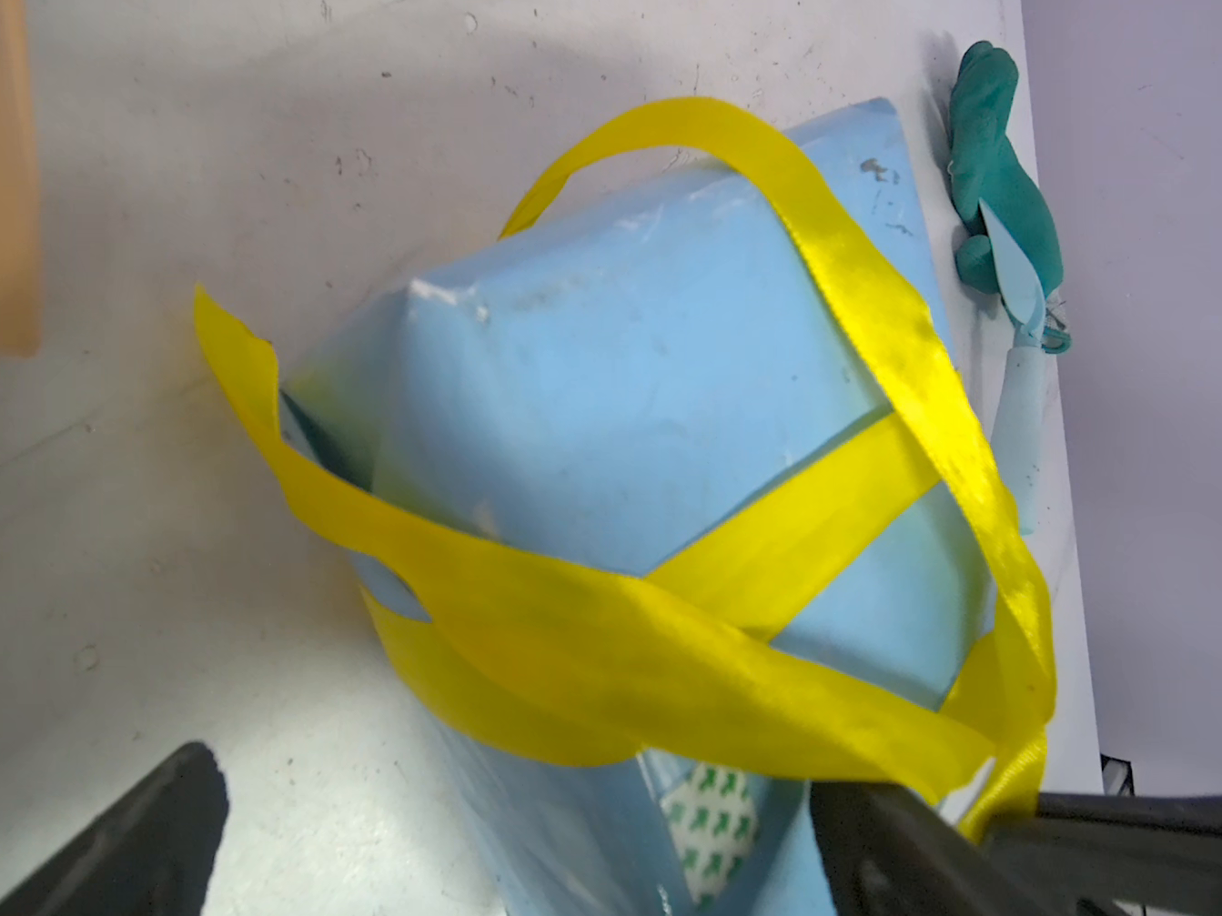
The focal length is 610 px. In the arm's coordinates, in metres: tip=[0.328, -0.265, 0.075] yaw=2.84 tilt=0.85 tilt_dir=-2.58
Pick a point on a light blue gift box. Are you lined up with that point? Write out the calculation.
Light blue gift box: pixel (599, 380)
Where the gripper would land if lowered straight down: (528, 778)
Offset right in the image ~ -0.006 m, ignoring height (the point only appears right of the landing spot because of the viewpoint)
Offset up in the image ~ 0.054 m
Image right, in the arm's axes = (cos(yaw), sin(yaw)) = (cos(2.84), sin(2.84)) = (-0.955, 0.297)
Image up, in the arm's axes = (-sin(yaw), cos(yaw)) = (-0.297, -0.955)
Move = offset right * image right + offset up * image up = -0.006 * (-0.955, 0.297) + 0.054 * (-0.297, -0.955) = (-0.010, -0.053) m
Target = tip + move = (0.328, -0.265) + (-0.010, -0.053) = (0.318, -0.318) m
Distance to move = sqrt((-0.010)**2 + (-0.053)**2) = 0.054 m
Lined up (within 0.02 m)? 0.054 >= 0.02, so no
